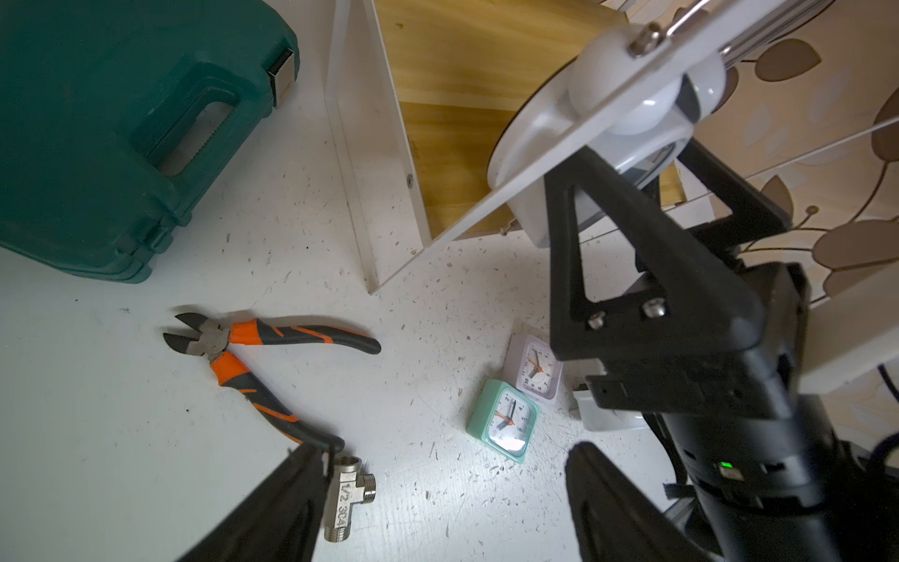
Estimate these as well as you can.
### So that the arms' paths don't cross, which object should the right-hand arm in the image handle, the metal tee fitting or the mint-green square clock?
the mint-green square clock

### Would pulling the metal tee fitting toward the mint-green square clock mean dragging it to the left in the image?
no

